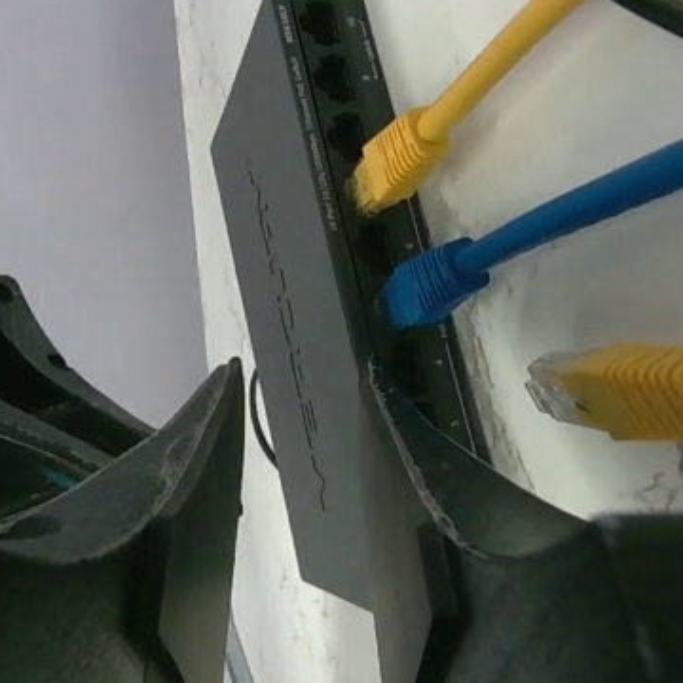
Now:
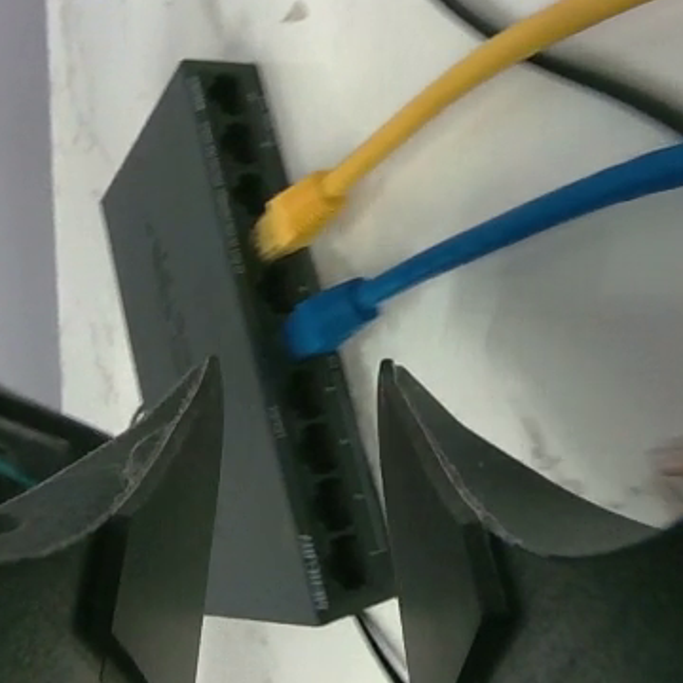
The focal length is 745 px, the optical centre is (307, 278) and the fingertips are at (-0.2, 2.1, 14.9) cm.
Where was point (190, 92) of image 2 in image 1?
[280, 22]
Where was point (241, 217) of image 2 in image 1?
[336, 165]
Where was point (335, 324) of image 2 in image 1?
[435, 291]
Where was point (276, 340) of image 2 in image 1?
[374, 308]
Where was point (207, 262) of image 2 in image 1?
[304, 216]
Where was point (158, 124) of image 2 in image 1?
[252, 61]
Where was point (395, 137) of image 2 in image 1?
[494, 68]
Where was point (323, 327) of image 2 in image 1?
[423, 294]
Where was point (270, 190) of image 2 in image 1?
[366, 133]
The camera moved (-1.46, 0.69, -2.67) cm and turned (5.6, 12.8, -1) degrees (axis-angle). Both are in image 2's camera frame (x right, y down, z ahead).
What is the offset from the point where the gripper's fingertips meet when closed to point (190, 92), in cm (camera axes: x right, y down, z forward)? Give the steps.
In image 1: (280, 22)
Lens distortion: small
Without the rotation = (280, 22) rotated by (-5.6, -12.8, 1) degrees = (116, 92)
Disparity in x = 116 - 190 = -74 px
Pixels from centre = 116 - 307 = -191 px
Depth = (focal length * move right - pixels from centre * move ahead) / disparity = (745 * (-1.46) - (-191) * (-2.67)) / (-74) = (-1087.7 - 509.97) / (-74) = -1597.67 / (-74) = 21.6 cm
Right of the camera = (x - centre x) * depth / focal length = (190 - 307) * 21.6 / 745 = -3.4 cm
Down from the camera = (y - centre y) * depth / focal length = (92 - 278) * 21.6 / 745 = -5.4 cm
Offset = (right, down, depth) - fingertips = (-3.4, -5.4, 21.6) - (-0.2, 2.1, 14.9) = (-3.2, -7.5, 6.7) cm
If I closed now, would that point be between the fingertips? no
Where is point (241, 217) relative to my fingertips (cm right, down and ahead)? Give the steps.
In image 1: (336, 165)
Lens distortion: small
Without the rotation = (336, 165) rotated by (-5.6, -12.8, 1) degrees = (170, 237)
Disparity in x = 170 - 241 = -71 px
Pixels from centre = 170 - 307 = -137 px
Depth = (focal length * move right - pixels from centre * move ahead) / disparity = (745 * (-1.46) - (-137) * (-2.67)) / (-71) = (-1087.7 - 365.79) / (-71) = -1453.49 / (-71) = 20.5 cm
Right of the camera = (x - centre x) * depth / focal length = (241 - 307) * 20.5 / 745 = -1.8 cm
Down from the camera = (y - centre y) * depth / focal length = (217 - 278) * 20.5 / 745 = -1.7 cm
Offset = (right, down, depth) - fingertips = (-1.8, -1.7, 20.5) - (-0.2, 2.1, 14.9) = (-1.6, -3.8, 5.6) cm
If I closed now, would that point be between the fingertips? no
